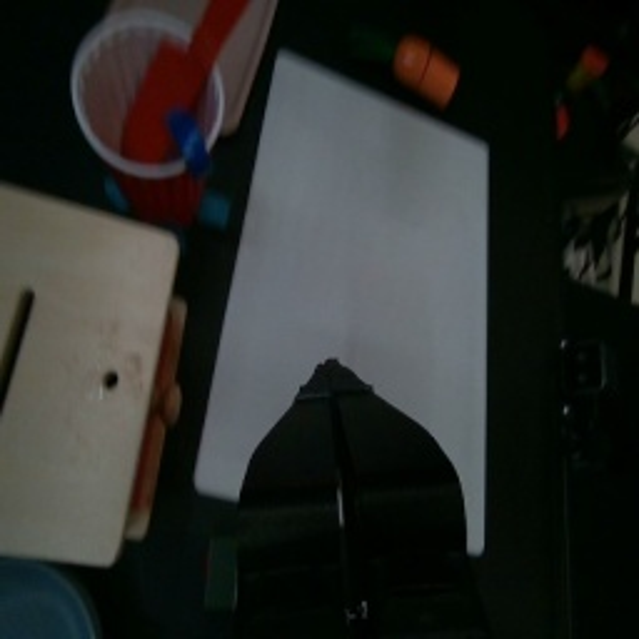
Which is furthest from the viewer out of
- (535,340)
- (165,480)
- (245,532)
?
(535,340)

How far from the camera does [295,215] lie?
386mm

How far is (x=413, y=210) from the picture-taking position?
1.383ft

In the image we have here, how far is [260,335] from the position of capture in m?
0.346

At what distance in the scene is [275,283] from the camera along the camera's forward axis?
36.2 cm

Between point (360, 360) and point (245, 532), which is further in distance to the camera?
point (360, 360)

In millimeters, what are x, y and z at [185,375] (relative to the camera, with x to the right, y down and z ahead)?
(-111, 33, 322)

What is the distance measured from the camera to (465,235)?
42.9 centimetres

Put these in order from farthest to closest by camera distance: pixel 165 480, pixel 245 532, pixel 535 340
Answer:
pixel 535 340, pixel 165 480, pixel 245 532

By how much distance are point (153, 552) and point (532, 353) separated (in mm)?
382

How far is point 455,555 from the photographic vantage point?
0.234 feet

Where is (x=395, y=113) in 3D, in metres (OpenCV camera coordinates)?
(0.086, -0.181, 0.450)

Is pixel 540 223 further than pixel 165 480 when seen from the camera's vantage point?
Yes

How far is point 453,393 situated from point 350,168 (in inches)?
7.98

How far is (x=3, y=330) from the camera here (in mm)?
195

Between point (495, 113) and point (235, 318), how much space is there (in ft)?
1.261

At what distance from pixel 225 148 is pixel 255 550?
0.363 m

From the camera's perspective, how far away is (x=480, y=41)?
1.708 ft

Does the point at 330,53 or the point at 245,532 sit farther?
the point at 330,53

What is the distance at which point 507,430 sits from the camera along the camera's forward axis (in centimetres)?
38.0

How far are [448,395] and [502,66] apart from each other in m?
0.363

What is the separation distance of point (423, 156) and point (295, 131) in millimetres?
147

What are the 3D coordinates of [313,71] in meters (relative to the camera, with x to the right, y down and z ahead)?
(-0.008, -0.211, 0.437)
